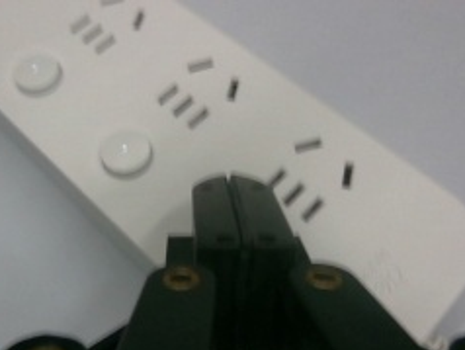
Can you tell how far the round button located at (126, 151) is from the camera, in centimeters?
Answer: 12.1
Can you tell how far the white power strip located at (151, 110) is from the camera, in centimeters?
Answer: 12.7
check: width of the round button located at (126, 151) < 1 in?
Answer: yes
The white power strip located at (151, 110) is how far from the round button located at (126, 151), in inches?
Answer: 0.6
